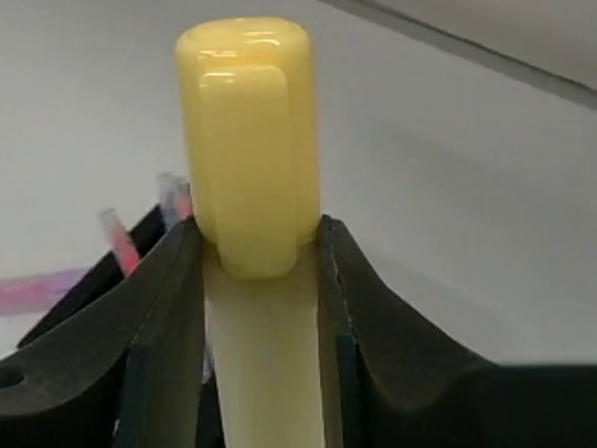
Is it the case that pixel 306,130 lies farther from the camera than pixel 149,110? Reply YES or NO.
NO
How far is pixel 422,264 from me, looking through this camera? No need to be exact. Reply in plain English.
The depth of pixel 422,264 is 461 mm.
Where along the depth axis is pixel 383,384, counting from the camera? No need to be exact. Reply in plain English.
Seen from the camera, pixel 383,384 lies at a depth of 70 mm.
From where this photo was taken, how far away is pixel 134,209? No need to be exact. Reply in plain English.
The distance from the camera to pixel 134,209 is 536 mm.
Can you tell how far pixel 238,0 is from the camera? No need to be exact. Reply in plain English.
The photo places pixel 238,0 at a depth of 662 mm.
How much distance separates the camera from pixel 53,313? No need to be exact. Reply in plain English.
Along the camera's viewing axis, pixel 53,313 is 334 mm out.
